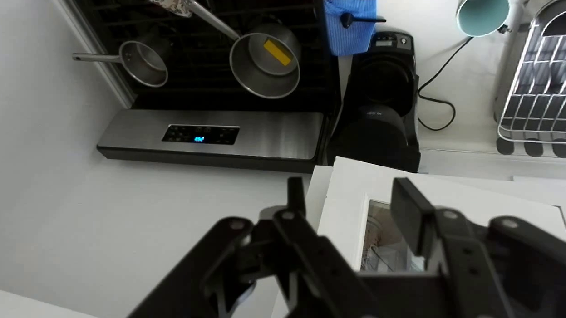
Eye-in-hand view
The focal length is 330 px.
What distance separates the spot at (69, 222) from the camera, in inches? 41.9 in
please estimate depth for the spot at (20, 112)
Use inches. 38.1 in
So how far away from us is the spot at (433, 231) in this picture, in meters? 0.119 m
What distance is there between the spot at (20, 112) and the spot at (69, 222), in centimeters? 35.9 cm
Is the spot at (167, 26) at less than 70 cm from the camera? no
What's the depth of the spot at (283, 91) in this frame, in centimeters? 92.3 cm
